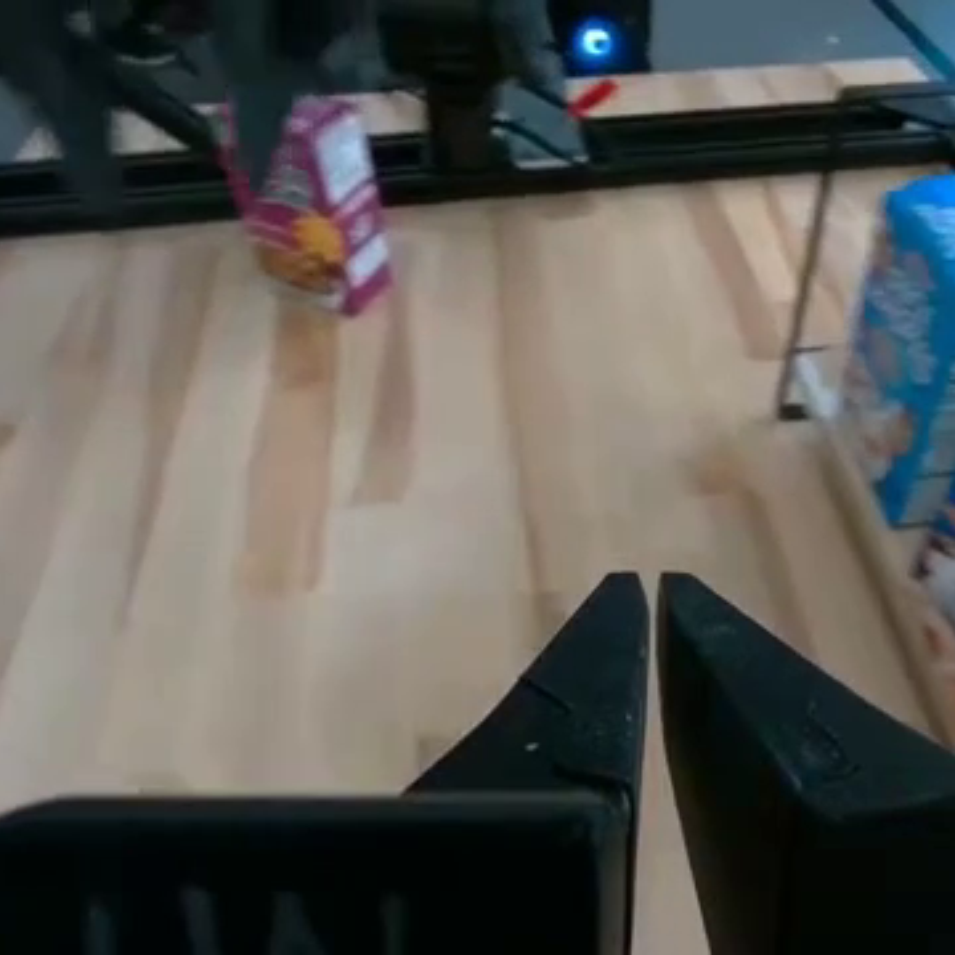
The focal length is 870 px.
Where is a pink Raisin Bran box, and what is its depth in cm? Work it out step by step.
Pixel: (314, 210)
Endpoints: (246, 221), (379, 194)
Span in the image = √((379 - 246)² + (221 - 194)²) = 136 px
Actual span ≈ 8.1 cm
Depth = focal length × actual span / span in the image = 870 × 8.1 / 136 = 51.8 cm
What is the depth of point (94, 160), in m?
0.24
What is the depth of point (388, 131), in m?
0.68
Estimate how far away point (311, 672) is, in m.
0.37
